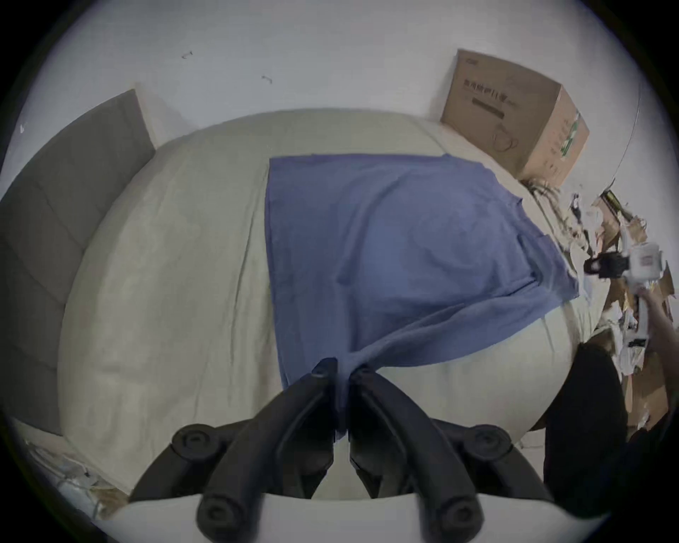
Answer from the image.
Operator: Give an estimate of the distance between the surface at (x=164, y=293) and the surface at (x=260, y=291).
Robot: They're about 15.1 centimeters apart.
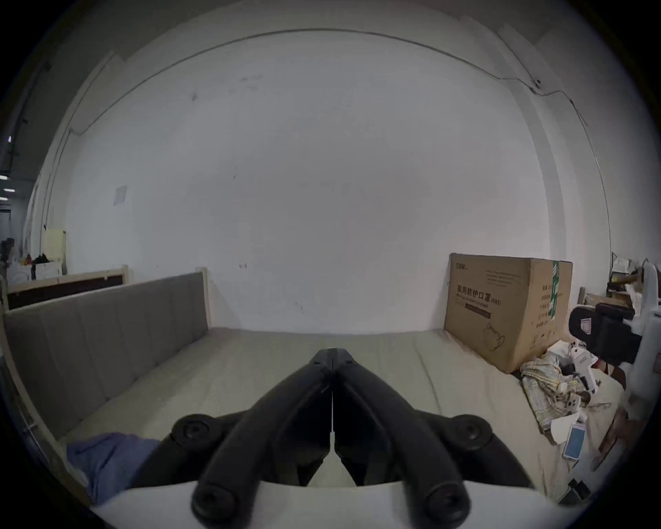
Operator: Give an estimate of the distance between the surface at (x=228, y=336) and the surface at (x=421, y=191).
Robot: They're about 140.4 centimeters apart.
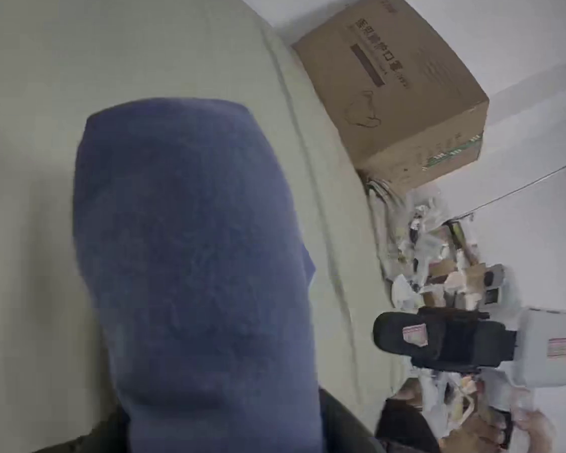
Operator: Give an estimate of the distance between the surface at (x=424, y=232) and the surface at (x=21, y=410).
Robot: They're about 107.0 centimeters apart.
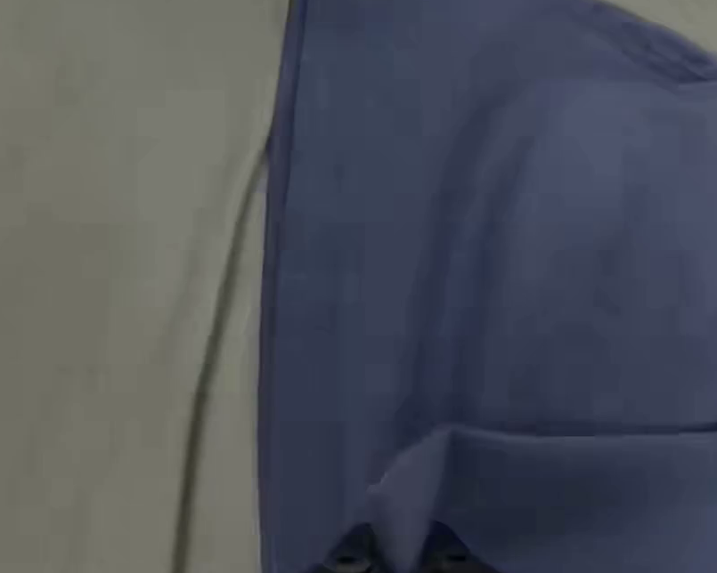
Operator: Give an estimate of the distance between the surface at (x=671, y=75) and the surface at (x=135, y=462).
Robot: They're about 37.0 centimeters apart.
